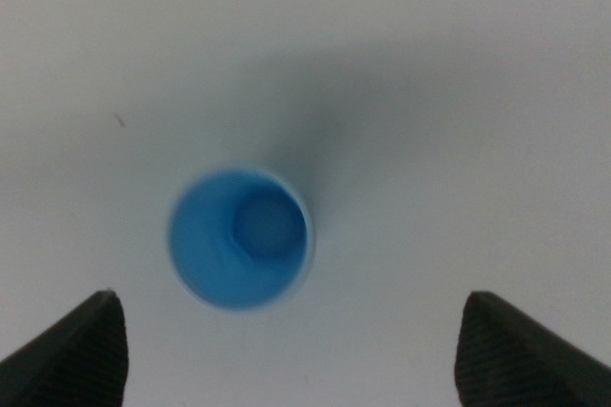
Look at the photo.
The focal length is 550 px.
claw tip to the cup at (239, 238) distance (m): 0.199
